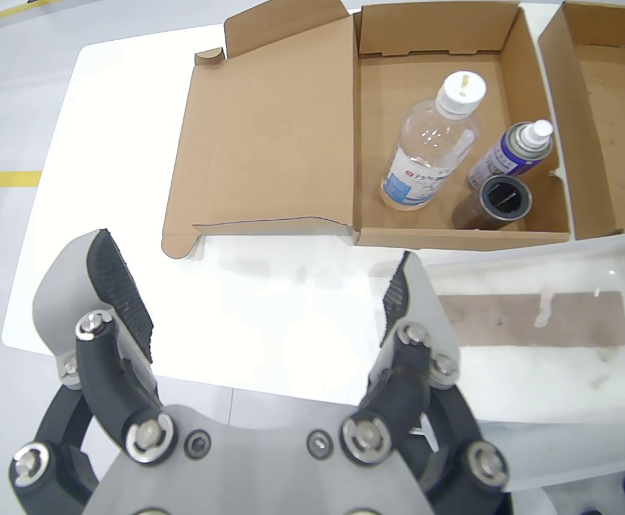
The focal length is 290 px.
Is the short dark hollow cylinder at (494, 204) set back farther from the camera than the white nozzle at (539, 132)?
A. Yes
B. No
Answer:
A
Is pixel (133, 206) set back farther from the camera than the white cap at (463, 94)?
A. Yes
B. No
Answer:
A
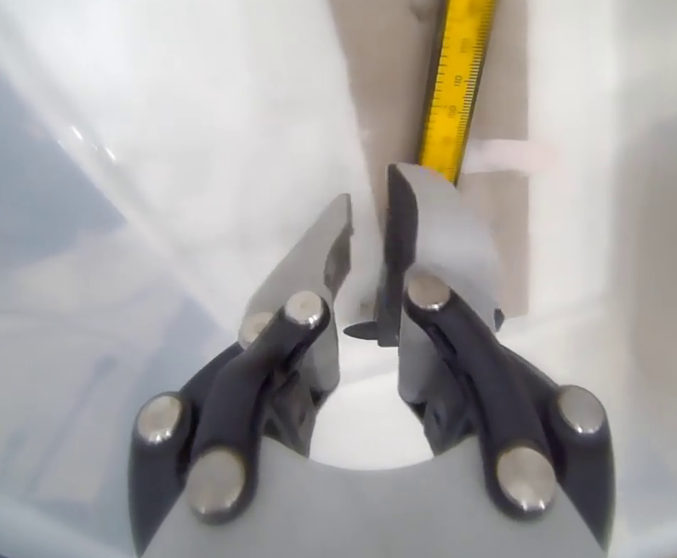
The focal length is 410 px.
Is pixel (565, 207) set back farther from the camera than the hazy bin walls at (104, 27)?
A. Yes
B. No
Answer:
A
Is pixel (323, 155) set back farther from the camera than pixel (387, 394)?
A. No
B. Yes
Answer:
A
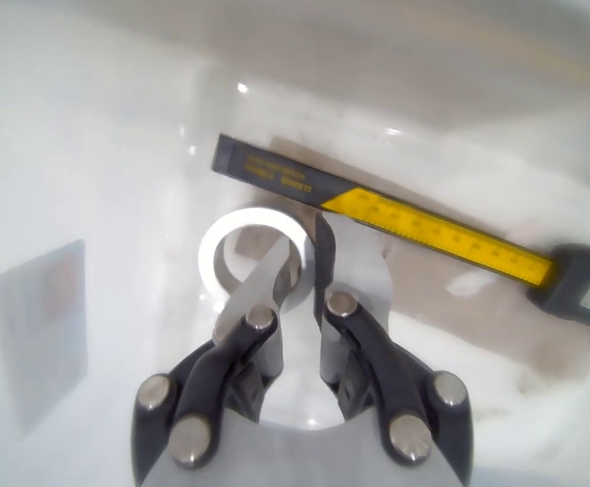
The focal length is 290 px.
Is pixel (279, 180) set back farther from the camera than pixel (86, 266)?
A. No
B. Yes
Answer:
A
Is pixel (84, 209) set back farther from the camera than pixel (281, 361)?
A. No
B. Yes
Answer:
B
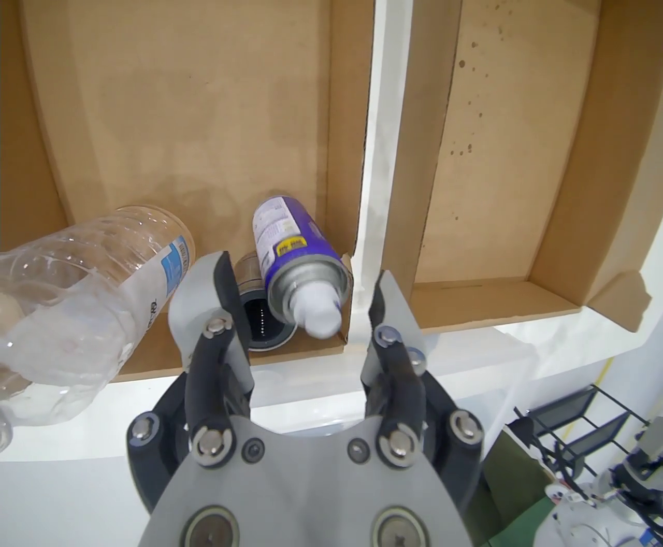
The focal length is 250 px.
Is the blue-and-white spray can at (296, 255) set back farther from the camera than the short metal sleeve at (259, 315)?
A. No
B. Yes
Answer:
A
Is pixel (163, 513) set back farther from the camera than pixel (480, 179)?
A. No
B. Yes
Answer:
A
